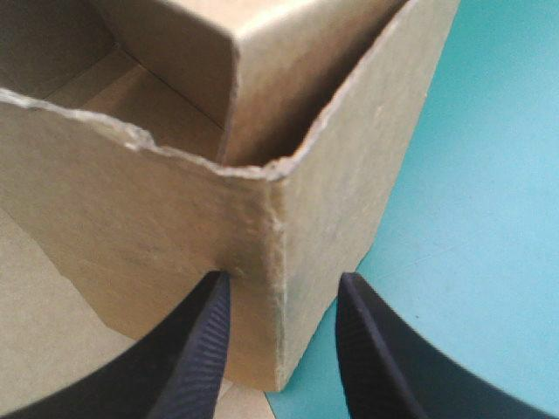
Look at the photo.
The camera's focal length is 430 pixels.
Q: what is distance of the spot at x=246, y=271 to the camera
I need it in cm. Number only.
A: 11.5
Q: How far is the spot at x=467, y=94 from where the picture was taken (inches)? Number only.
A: 11.9
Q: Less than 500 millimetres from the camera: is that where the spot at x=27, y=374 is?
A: Yes.
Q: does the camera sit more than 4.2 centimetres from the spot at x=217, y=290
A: Yes.
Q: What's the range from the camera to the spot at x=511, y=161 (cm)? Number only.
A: 27.9
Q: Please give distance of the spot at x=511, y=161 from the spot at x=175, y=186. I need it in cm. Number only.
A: 25.2
